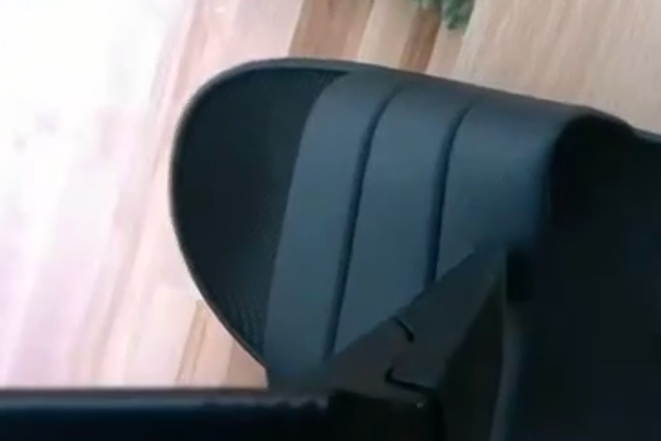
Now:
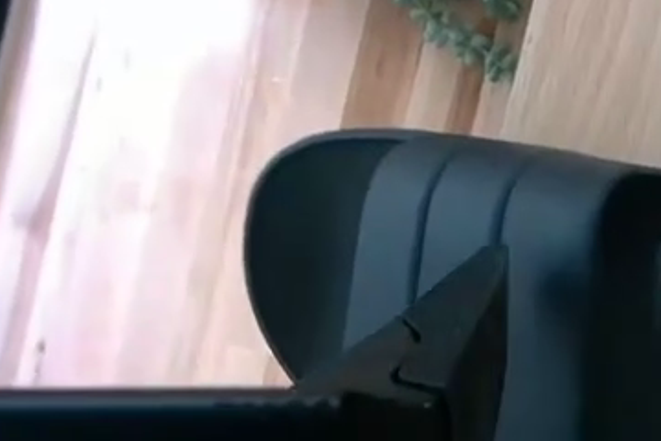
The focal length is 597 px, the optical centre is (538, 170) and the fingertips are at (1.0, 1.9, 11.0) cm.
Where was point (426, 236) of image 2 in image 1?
[367, 171]
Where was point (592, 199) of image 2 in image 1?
[542, 142]
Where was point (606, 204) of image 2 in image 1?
[557, 149]
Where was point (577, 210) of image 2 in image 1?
[527, 153]
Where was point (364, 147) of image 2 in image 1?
[306, 77]
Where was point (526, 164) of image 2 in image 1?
[473, 102]
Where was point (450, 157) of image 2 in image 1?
[397, 91]
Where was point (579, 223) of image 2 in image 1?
[528, 167]
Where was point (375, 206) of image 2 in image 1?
[314, 137]
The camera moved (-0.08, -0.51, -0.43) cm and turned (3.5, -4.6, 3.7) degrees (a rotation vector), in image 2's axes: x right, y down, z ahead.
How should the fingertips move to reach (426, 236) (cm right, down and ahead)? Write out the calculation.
In image 1: (367, 171)
Lens distortion: small
Corrected for the turn = (367, 171) rotated by (-3.5, 4.6, -3.7) degrees = (419, 216)
Disparity in y = 216 − 236 = -20 px
Pixels from centre = 216 − 170 = 46 px
Depth = (focal length × move down − pixels from centre × move ahead) / disparity = (597 × (-0.51) − 46 × (-0.43)) / (-20) = (-304.47 − (-19.78)) / (-20) = -284.69 / (-20) = 14.2 cm
Right of the camera = (x − centre x) × depth / focal length = (426 − 538) × 14.2 / 597 = -2.7 cm
Down from the camera = (y − centre y) × depth / focal length = (236 − 170) × 14.2 / 597 = 1.6 cm
Offset = (right, down, depth) − fingertips = (-2.7, 1.6, 14.2) − (1.0, 1.9, 11.0) = (-3.7, -0.3, 3.2) cm
Between the fingers? no
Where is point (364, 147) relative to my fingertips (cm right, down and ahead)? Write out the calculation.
In image 1: (306, 77)
Lens distortion: small
Corrected for the turn = (306, 77) rotated by (-3.5, 4.6, -3.7) degrees = (357, 129)
Disparity in y = 129 − 147 = -18 px
Pixels from centre = 129 − 170 = -41 px
Depth = (focal length × move down − pixels from centre × move ahead) / disparity = (597 × (-0.51) − (-41) × (-0.43)) / (-18) = (-304.47 − 17.63) / (-18) = -322.1 / (-18) = 17.9 cm
Right of the camera = (x − centre x) × depth / focal length = (364 − 538) × 17.9 / 597 = -5.2 cm
Down from the camera = (y − centre y) × depth / focal length = (147 − 170) × 17.9 / 597 = -0.7 cm
Offset = (right, down, depth) − fingertips = (-5.2, -0.7, 17.9) − (1.0, 1.9, 11.0) = (-6.2, -2.6, 6.9) cm
Between the fingers? no
